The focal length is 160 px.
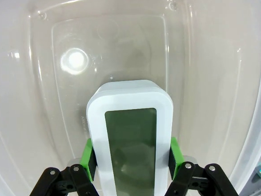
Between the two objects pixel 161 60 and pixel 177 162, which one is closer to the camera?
pixel 177 162

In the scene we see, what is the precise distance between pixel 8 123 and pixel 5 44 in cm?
10.1

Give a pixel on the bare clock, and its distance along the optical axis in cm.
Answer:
(130, 136), 11.8 cm

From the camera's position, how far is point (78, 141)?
0.185 meters

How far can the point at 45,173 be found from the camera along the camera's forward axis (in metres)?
0.087

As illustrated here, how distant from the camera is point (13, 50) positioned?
138mm

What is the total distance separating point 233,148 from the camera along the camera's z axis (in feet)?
0.709

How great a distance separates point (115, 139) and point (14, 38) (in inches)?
5.82

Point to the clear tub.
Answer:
(219,78)

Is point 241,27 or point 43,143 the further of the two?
point 43,143

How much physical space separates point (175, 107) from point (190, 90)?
2.6 cm

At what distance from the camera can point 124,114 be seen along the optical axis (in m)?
0.114

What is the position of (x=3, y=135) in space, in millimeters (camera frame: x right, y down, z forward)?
(-178, 52, 173)

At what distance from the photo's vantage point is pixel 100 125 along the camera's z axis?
11.5 centimetres

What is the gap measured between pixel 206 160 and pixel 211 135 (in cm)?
4.8

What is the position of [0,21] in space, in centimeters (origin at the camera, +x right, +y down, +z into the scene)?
(-14.5, -8.5, 12.3)

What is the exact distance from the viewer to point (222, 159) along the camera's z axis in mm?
221

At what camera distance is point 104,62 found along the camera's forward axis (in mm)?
154

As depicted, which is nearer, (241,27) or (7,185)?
(241,27)
